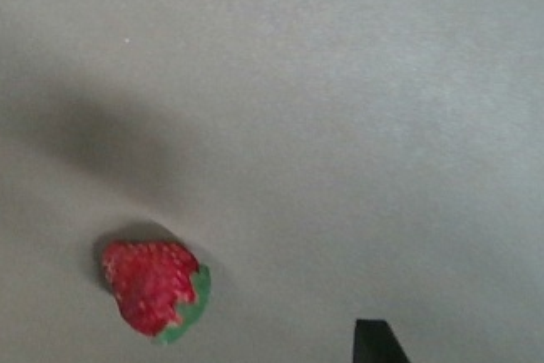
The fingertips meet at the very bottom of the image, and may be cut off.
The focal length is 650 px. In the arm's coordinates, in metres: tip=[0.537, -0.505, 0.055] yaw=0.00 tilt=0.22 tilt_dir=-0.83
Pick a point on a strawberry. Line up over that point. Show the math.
Strawberry: at (159, 283)
Spot straight below the gripper: (151, 273)
Error right in the picture ≈ 0.003 m
Error up in the picture ≈ -0.003 m
Picture right, in the arm's axes = (cos(yaw), sin(yaw)) = (cos(0.00), sin(0.00)) = (1.000, 0.000)
Picture up, in the arm's axes = (-sin(yaw), cos(yaw)) = (0.000, 1.000)
Move = error right × picture right + error up × picture up = 0.003 × (1.000, 0.000) + (-0.003) × (0.000, 1.000) = (0.003, -0.003) m
Goal = tip + move = (0.537, -0.505) + (0.003, -0.003) = (0.540, -0.508) m
Distance to move = √(0.003² + (-0.003)²) = 0.004 m
Lined up to begin with (within 0.02 m)? 0.004 < 0.02, so yes
